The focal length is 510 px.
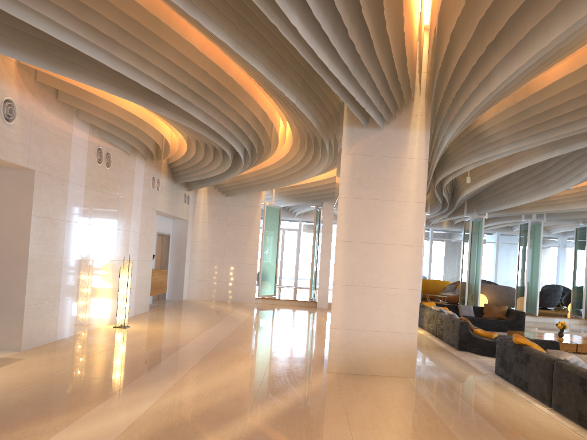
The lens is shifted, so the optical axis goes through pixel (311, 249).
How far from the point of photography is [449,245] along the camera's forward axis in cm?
2456

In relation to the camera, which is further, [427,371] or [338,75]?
[427,371]

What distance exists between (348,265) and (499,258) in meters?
19.3

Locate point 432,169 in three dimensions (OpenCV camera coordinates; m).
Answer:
(2.53, -1.66, 10.59)

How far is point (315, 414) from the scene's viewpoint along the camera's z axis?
205 inches

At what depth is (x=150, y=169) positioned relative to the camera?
12.4m

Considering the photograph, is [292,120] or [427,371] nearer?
[427,371]

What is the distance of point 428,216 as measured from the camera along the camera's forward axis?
19.6m

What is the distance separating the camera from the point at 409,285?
7.24 metres

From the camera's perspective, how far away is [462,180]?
1273cm

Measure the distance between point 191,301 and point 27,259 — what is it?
929 centimetres

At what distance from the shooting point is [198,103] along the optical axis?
23.0 ft

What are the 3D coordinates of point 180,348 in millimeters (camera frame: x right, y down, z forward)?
(-2128, 1616, 8267)

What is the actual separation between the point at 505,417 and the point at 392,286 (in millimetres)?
2340

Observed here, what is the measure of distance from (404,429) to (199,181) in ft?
38.1

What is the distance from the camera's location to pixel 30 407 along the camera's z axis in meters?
4.85

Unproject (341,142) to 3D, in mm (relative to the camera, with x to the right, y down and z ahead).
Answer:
(446, -1571, 7500)

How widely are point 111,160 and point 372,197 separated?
18.3 ft

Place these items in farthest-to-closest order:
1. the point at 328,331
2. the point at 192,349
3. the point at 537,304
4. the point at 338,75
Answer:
the point at 537,304 → the point at 192,349 → the point at 328,331 → the point at 338,75

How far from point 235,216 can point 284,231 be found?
7479 millimetres

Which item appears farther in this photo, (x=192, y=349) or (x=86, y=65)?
(x=192, y=349)

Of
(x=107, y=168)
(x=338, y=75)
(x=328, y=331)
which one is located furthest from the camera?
(x=107, y=168)

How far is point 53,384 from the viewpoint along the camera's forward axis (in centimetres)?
569
